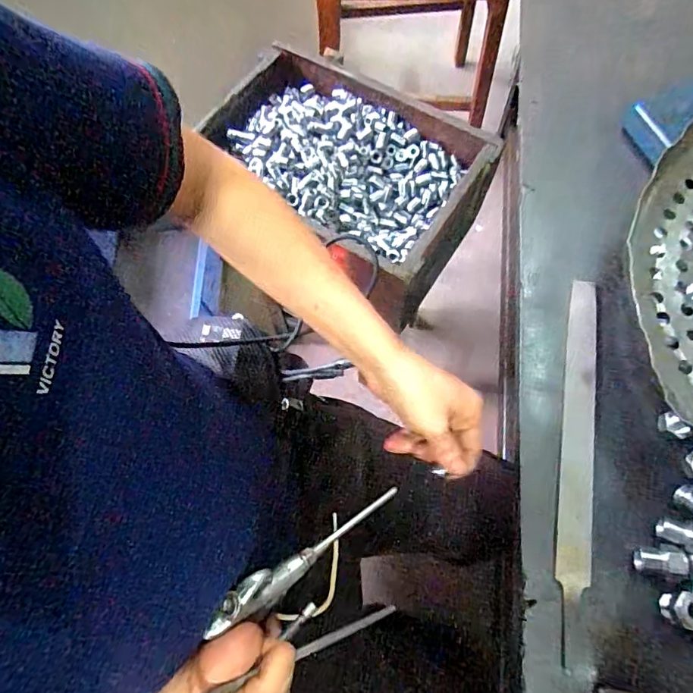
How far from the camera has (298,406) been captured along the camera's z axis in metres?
0.523

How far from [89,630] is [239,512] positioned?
13.7cm

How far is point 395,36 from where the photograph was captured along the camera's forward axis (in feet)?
4.778

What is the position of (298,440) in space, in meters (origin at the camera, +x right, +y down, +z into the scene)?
(-0.050, 0.097, 0.493)

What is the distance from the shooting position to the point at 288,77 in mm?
671

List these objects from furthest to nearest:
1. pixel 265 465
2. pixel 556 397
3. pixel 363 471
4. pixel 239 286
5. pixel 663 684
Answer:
pixel 239 286 → pixel 363 471 → pixel 265 465 → pixel 556 397 → pixel 663 684

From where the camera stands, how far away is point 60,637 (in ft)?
1.031

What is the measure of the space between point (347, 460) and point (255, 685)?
0.786 feet

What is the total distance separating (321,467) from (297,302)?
0.199 meters

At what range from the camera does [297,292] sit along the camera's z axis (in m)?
0.377

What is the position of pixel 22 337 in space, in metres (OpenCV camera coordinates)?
(-0.127, -0.004, 0.187)

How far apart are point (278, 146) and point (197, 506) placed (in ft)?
1.444

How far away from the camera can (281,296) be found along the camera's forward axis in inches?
15.11

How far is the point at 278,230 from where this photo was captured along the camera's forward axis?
0.362 meters

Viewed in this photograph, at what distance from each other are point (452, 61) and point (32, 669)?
64.60 inches

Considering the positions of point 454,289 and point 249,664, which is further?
point 454,289

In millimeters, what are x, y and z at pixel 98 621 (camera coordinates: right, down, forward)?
(-170, 189, 328)

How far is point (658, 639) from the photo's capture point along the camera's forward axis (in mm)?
325

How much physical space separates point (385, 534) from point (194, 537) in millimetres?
230

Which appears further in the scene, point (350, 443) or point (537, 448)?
point (350, 443)

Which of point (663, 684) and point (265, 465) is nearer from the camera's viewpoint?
point (663, 684)

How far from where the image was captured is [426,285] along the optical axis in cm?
67.5

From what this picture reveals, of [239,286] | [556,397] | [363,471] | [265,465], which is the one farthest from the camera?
[239,286]
